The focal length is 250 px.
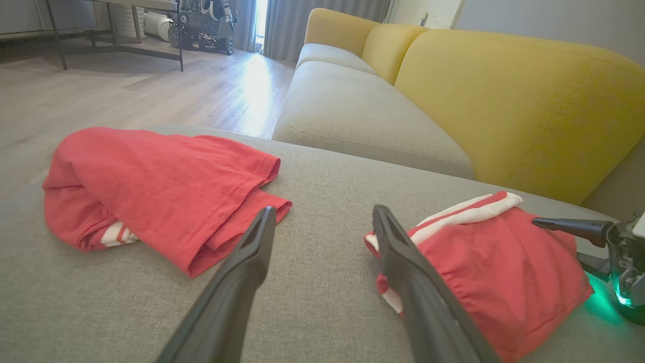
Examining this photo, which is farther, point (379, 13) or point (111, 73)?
point (379, 13)

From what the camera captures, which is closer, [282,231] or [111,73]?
[282,231]

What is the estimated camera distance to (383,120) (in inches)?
27.34

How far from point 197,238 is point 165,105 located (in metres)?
1.470

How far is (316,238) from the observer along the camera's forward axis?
24.7 cm

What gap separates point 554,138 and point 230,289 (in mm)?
777

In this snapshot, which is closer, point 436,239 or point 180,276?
point 180,276

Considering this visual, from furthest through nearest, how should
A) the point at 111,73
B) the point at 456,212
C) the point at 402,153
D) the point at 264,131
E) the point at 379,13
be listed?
the point at 379,13, the point at 111,73, the point at 264,131, the point at 402,153, the point at 456,212

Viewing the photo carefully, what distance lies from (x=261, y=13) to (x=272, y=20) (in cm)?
16.8

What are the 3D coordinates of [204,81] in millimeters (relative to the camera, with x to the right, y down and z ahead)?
(-879, -830, 1818)

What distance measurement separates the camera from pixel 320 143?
23.60 inches

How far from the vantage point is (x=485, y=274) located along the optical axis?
0.677 ft

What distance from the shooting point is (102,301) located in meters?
0.166

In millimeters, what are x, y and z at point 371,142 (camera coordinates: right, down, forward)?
(124, -127, 621)

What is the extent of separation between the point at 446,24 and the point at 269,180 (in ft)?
6.403

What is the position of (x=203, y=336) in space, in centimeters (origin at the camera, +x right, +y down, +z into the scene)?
(-2.7, 3.3, 5.5)

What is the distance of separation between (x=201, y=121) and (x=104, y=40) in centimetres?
182.7

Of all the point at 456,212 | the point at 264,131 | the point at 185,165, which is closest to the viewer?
the point at 185,165

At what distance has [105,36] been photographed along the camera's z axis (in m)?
2.174

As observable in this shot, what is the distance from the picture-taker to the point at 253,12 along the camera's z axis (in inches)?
119.87

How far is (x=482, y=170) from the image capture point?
70.1 centimetres

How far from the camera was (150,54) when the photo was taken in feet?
5.948

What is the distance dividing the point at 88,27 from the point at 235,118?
5.607 feet
